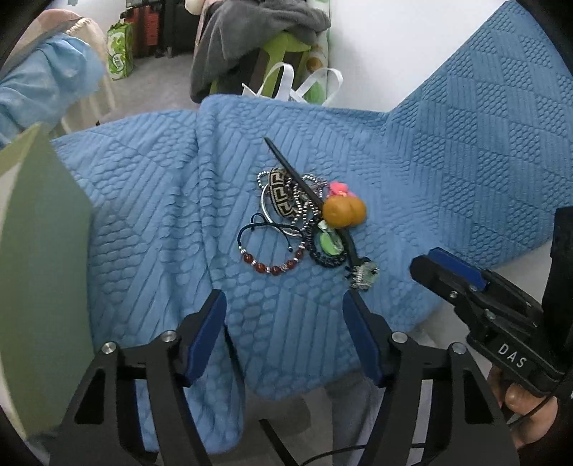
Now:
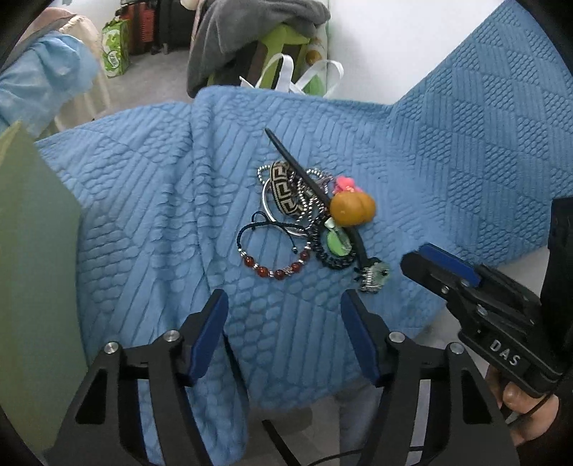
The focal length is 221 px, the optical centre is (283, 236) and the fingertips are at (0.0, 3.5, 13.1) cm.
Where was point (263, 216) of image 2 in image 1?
[261, 217]
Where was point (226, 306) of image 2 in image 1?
[224, 303]
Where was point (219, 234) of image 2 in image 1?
[221, 233]
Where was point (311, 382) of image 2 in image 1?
[304, 371]
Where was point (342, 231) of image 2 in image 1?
[334, 232]
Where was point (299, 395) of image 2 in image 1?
[293, 383]
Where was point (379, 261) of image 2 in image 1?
[369, 261]
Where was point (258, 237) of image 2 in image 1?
[257, 237]
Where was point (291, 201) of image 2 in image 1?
[287, 204]
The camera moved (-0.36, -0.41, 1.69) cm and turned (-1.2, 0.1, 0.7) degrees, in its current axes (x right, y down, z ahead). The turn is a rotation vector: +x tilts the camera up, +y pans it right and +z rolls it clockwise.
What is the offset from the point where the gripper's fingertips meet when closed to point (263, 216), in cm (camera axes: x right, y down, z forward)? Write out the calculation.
In image 1: (261, 217)
Lens distortion: small
Corrected for the turn = (261, 217) rotated by (1.2, -0.1, -0.7) degrees = (260, 213)
Shift in x = 260 - 263 = -3 px, too small to triangulate
Depth ≈ 17.7 cm
Right of the camera = (x - centre x) × depth / focal length = (263 - 283) × 17.7 / 221 = -1.6 cm
Down from the camera = (y - centre y) × depth / focal length = (216 - 236) × 17.7 / 221 = -1.6 cm
From the fingertips = (right, down, depth) - fingertips = (-1.6, -1.6, 17.7) - (0.0, 3.5, 13.1) = (-1.6, -5.1, 4.6) cm
Is that point where the fingertips would close? no
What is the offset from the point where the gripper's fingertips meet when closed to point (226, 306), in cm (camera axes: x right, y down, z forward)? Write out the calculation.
In image 1: (224, 303)
Lens distortion: small
Corrected for the turn = (224, 303) rotated by (1.2, -0.1, -0.7) degrees = (225, 299)
Shift in y = 299 - 306 = -7 px, too small to triangulate
Depth ≈ 11.4 cm
Right of the camera ≈ -3.1 cm
Down from the camera ≈ 3.8 cm
From the fingertips = (right, down, depth) - fingertips = (-3.1, 3.8, 11.4) - (0.0, 3.5, 13.1) = (-3.1, 0.3, -1.7) cm
Is that point where the fingertips would close? maybe
